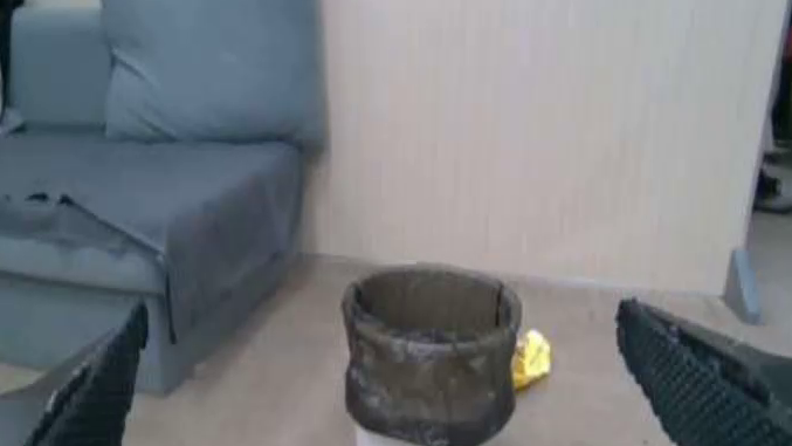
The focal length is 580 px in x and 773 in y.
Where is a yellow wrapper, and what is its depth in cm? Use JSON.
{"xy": [532, 350], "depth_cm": 126.3}
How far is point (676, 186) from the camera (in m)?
1.504
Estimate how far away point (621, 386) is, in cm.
119.8
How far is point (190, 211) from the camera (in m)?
1.123
